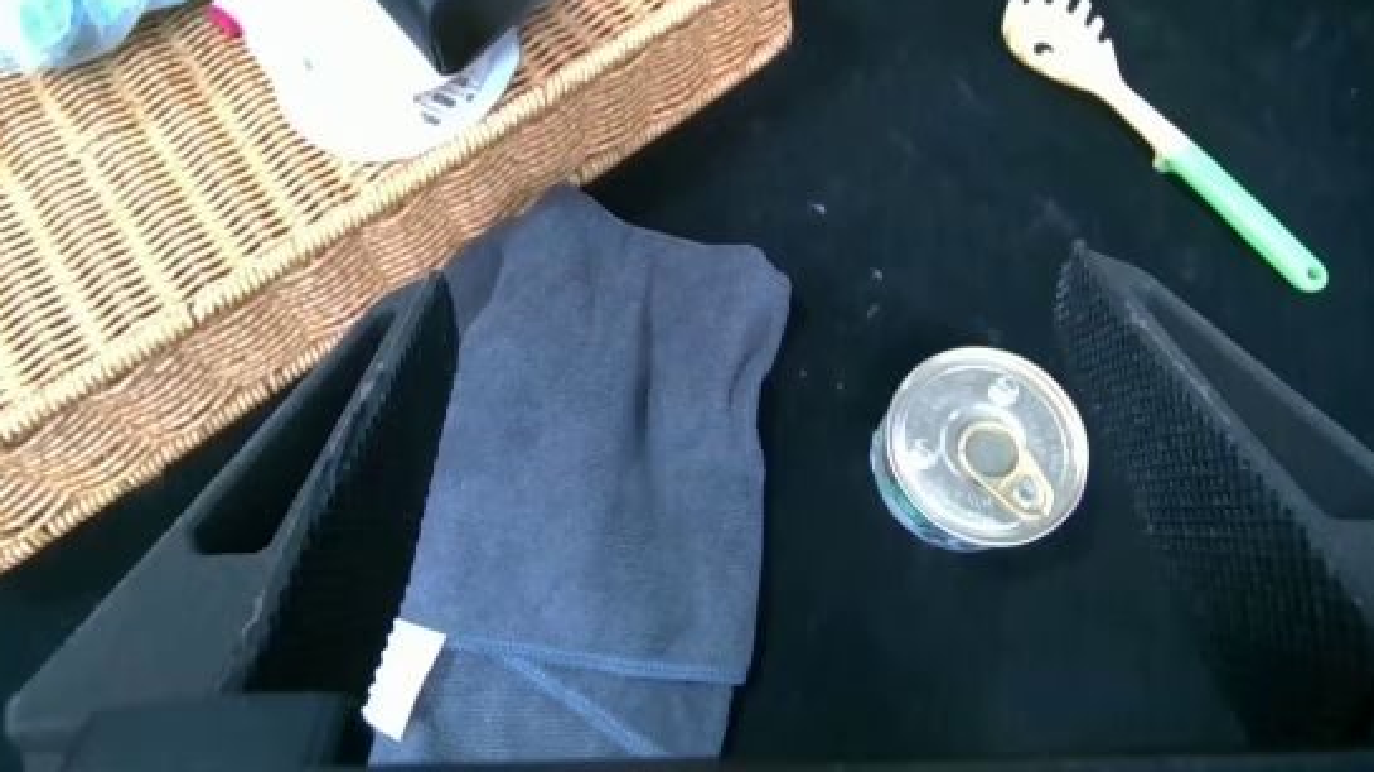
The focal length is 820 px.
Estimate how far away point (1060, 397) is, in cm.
26.9
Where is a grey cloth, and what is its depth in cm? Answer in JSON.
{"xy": [586, 573], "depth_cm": 26.7}
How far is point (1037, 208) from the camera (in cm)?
34.2
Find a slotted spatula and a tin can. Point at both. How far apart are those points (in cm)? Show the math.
Slotted spatula: pixel (1055, 39), depth ~ 35.8 cm
Tin can: pixel (976, 457), depth ~ 26.6 cm
Offset in the image plane ~ 18.2 cm
Depth offset = 35.8 - 26.6 = 9.2 cm
Straight-line distance = sqrt(offset in the image plane**2 + depth offset**2) = sqrt(18.2**2 + 9.2**2) = 20.4 cm
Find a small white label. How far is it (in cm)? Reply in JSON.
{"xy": [412, 649], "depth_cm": 26.5}
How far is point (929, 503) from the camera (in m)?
0.259
